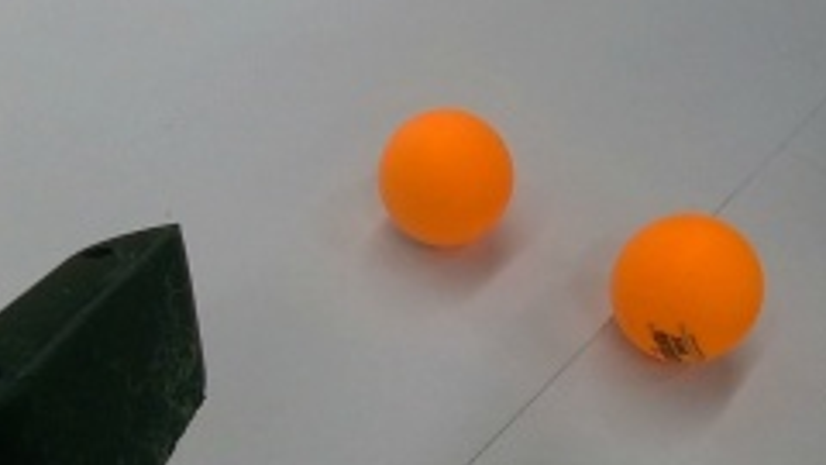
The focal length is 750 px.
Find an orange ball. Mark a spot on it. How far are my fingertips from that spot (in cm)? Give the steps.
Where the fingertips would meet: pixel (507, 295), depth ≈ 10.8 cm
Orange ball: pixel (445, 170), depth ≈ 20.5 cm
Forward = object depth − fingertip depth = 20.5 − 10.8 = 9.7 cm
Right of the fingertips ≈ -1.3 cm
Down from the fingertips ≈ -3.9 cm
Straight-line distance = √(forward² + right² + down²) = √(9.7² + (-1.3)² + (-3.9)²) = 10.5 cm
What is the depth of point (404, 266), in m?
0.227
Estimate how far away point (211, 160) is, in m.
0.248
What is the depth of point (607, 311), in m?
0.223
